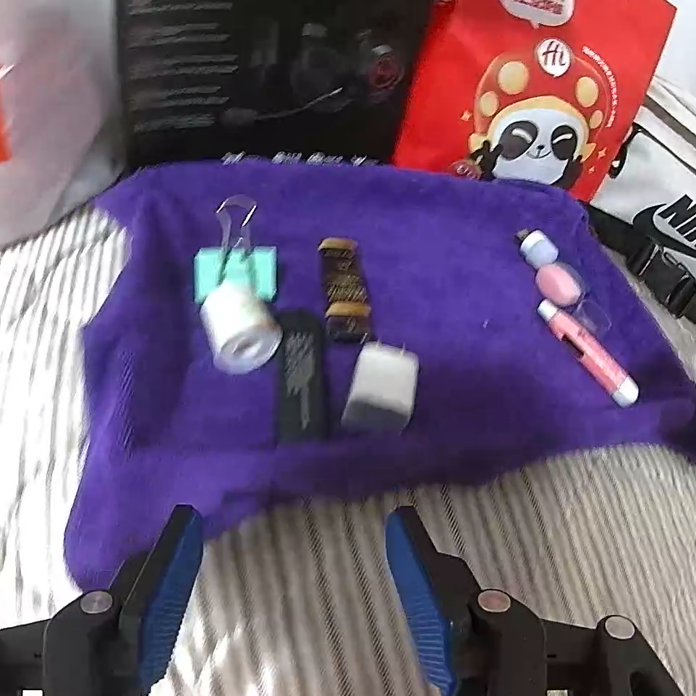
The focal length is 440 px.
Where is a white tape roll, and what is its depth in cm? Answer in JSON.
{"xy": [241, 326], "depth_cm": 18.9}
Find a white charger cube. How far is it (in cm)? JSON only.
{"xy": [381, 388], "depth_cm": 18.0}
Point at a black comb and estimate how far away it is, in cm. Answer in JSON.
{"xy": [302, 378], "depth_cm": 19.4}
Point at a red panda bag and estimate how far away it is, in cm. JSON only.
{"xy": [540, 59], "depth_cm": 22.2}
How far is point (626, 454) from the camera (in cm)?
21.2
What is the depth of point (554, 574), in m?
0.172
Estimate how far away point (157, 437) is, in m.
0.159
